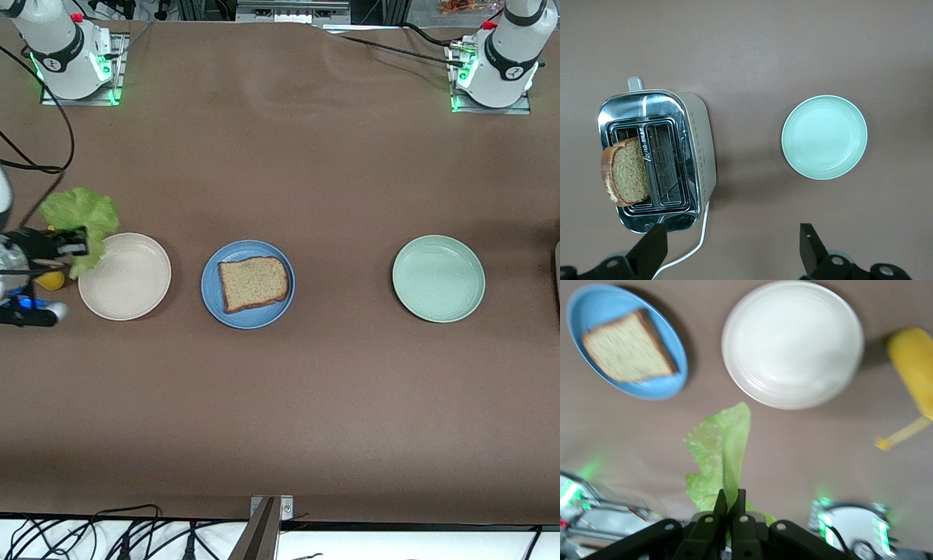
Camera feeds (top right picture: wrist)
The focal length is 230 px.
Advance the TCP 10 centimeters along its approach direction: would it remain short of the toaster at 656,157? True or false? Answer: True
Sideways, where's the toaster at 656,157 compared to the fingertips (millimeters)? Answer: left: 146
